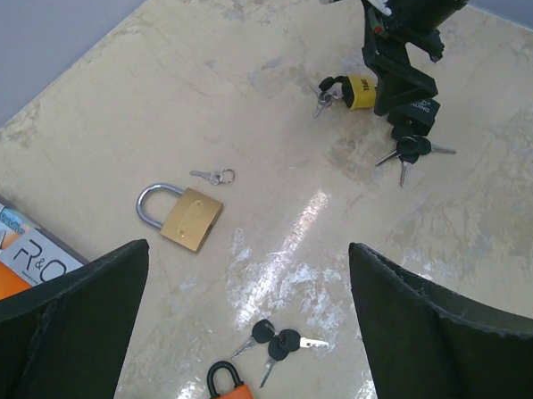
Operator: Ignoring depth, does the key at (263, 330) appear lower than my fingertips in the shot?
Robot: yes
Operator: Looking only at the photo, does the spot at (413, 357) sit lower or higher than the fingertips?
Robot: lower
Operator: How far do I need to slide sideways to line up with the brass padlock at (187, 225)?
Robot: 8.2 centimetres left
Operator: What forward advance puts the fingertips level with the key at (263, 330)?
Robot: 5.8 centimetres
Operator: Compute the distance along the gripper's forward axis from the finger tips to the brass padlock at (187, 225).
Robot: 16.3 centimetres
